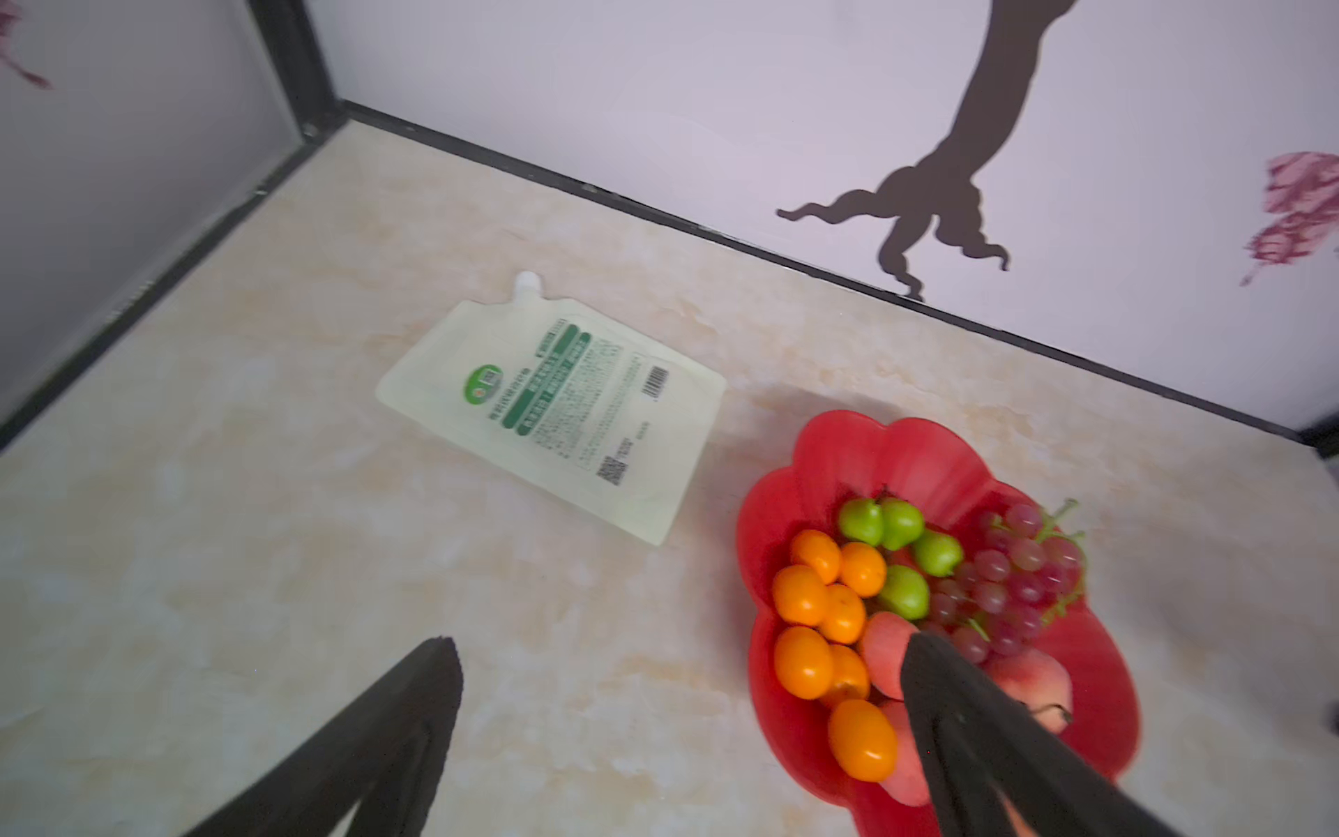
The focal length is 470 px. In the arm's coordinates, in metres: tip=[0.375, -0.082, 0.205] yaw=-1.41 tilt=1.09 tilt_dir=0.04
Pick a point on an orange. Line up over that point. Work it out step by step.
Orange: pixel (862, 739)
Going straight down, the gripper lands at: (588, 719)
Offset right in the picture ≈ 0.135 m
Offset up in the picture ≈ -0.010 m
Picture right, in the arm's axes = (cos(yaw), sin(yaw)) = (cos(-1.41), sin(-1.41)) = (0.160, -0.987)
Picture up, in the arm's axes = (-sin(yaw), cos(yaw)) = (0.987, 0.160)
Move = offset right × picture right + offset up × picture up = 0.135 × (0.160, -0.987) + (-0.010) × (0.987, 0.160) = (0.012, -0.135) m
Goal = tip + move = (0.375, -0.082) + (0.012, -0.135) = (0.387, -0.217) m
Length of the move = √(0.012² + (-0.135)²) = 0.136 m
Lined up already (within 0.02 m)? 0.136 ≥ 0.02, so no
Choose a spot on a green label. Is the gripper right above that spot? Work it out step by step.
Green label: pixel (481, 385)
Going straight down, the gripper lands at: (588, 719)
Offset right in the picture ≈ -0.091 m
Offset up in the picture ≈ 0.179 m
Picture right, in the arm's axes = (cos(yaw), sin(yaw)) = (cos(-1.41), sin(-1.41)) = (0.160, -0.987)
Picture up, in the arm's axes = (-sin(yaw), cos(yaw)) = (0.987, 0.160)
Move = offset right × picture right + offset up × picture up = -0.091 × (0.160, -0.987) + 0.179 × (0.987, 0.160) = (0.162, 0.118) m
Goal = tip + move = (0.375, -0.082) + (0.162, 0.118) = (0.537, 0.036) m
Length of the move = √(0.162² + 0.118²) = 0.200 m
Lined up (within 0.02 m)? 0.200 ≥ 0.02, so no
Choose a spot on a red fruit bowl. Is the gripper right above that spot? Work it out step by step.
Red fruit bowl: pixel (853, 455)
Going straight down, the gripper lands at: (588, 719)
Offset right in the picture ≈ 0.176 m
Offset up in the picture ≈ 0.153 m
Picture right, in the arm's axes = (cos(yaw), sin(yaw)) = (cos(-1.41), sin(-1.41)) = (0.160, -0.987)
Picture up, in the arm's axes = (-sin(yaw), cos(yaw)) = (0.987, 0.160)
Move = offset right × picture right + offset up × picture up = 0.176 × (0.160, -0.987) + 0.153 × (0.987, 0.160) = (0.179, -0.149) m
Goal = tip + move = (0.375, -0.082) + (0.179, -0.149) = (0.554, -0.231) m
Length of the move = √(0.179² + (-0.149)²) = 0.233 m
Lined up (within 0.02 m)? 0.233 ≥ 0.02, so no
